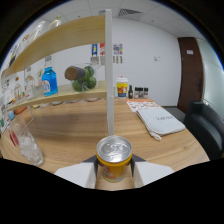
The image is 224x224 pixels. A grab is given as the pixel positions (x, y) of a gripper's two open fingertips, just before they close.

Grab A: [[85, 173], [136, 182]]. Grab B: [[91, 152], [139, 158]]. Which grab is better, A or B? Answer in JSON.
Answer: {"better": "B", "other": "slips"}

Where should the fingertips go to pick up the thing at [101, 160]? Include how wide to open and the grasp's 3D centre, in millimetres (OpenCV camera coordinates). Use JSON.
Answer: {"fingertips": [[91, 157], [136, 157]], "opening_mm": 76, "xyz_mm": [3, 77, 132]}

